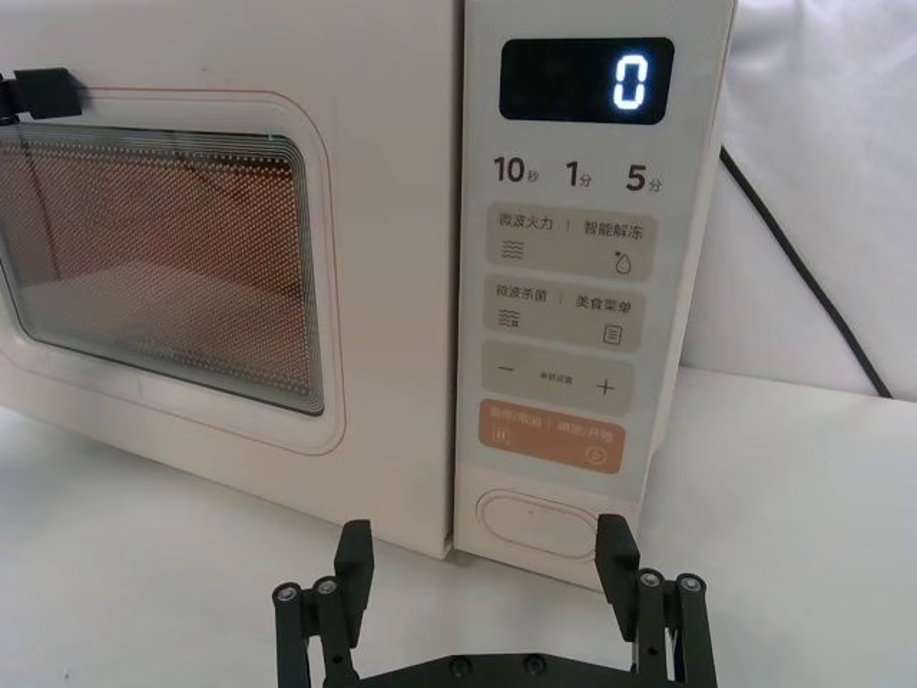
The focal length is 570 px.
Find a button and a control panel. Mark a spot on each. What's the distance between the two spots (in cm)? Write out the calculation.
Button: at (533, 521), depth ≈ 24.7 cm
Control panel: at (566, 287), depth ≈ 20.1 cm
Difference across the image ≈ 9.7 cm
Depth difference = 24.7 - 20.1 = 4.6 cm
Straight-line distance = √(difference across the image² + depth difference²) = √(9.7² + 4.6²) = 10.7 cm
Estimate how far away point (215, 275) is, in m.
0.266
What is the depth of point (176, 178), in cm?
25.1
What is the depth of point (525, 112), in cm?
18.4
